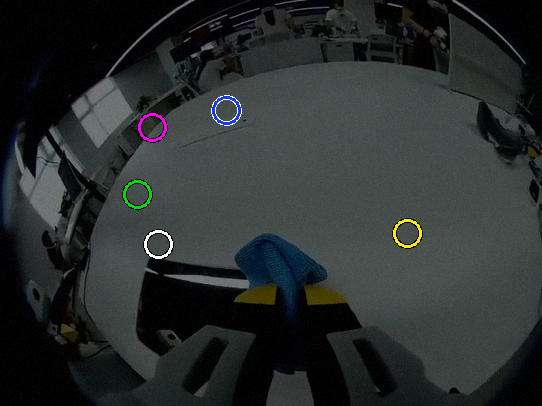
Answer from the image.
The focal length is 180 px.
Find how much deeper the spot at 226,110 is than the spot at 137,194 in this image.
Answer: 12.5 centimeters
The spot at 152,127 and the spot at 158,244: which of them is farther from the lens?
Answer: the spot at 152,127
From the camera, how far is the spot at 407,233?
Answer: 17.4 centimeters
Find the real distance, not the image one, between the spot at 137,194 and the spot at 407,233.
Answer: 60.0 centimeters
